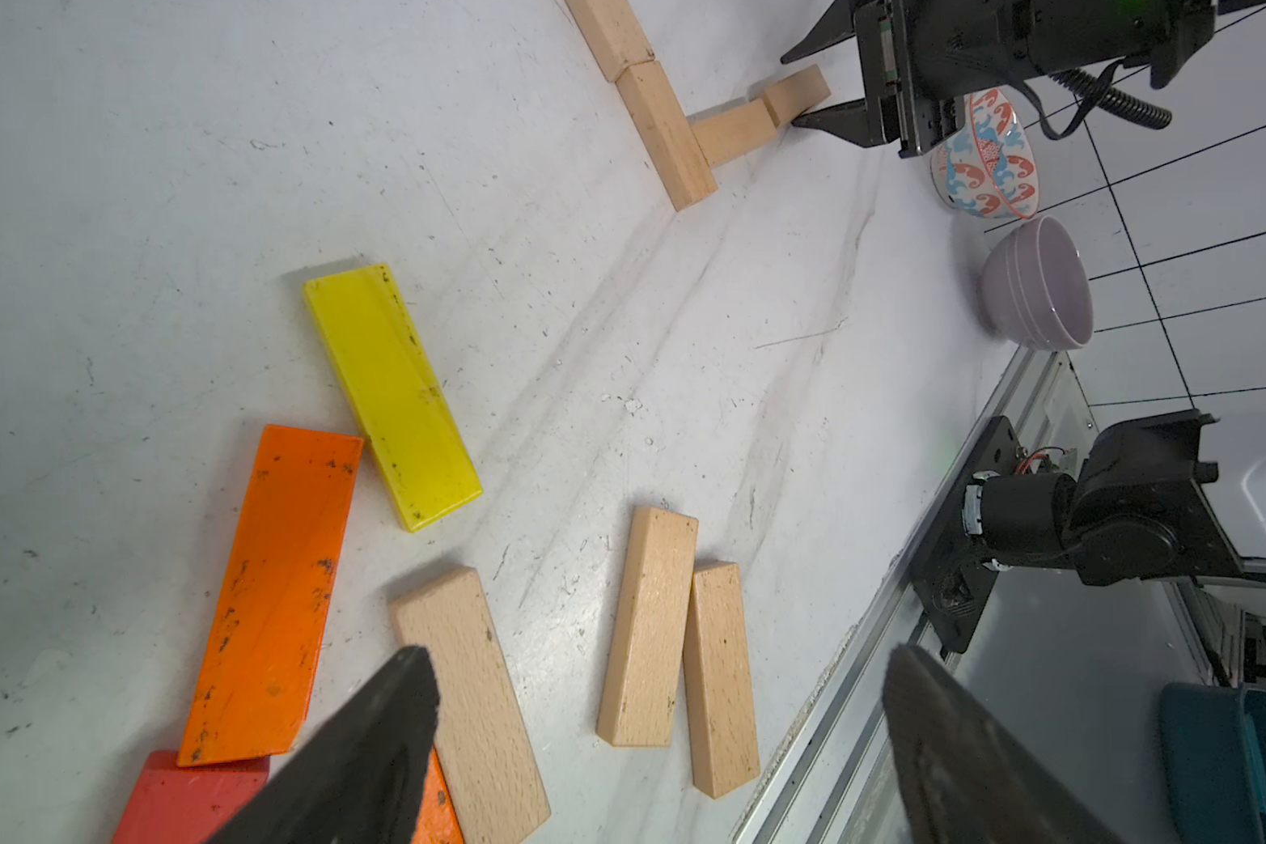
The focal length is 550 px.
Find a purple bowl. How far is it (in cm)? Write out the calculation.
Location: (1039, 284)
Endpoints: (1021, 225), (1045, 350)
Span in the image = √((1045 − 1021)² + (350 − 225)²) = 127 px
Physical span ≈ 10.4 cm
Distance from the camera = focal length × physical span ÷ span in the image = 550 × 10.4 ÷ 127 = 45.0 cm
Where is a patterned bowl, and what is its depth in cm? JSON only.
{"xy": [988, 159], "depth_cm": 48.9}
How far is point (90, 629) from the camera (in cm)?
15.1
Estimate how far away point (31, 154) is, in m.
0.16
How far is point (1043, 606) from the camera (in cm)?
46.6
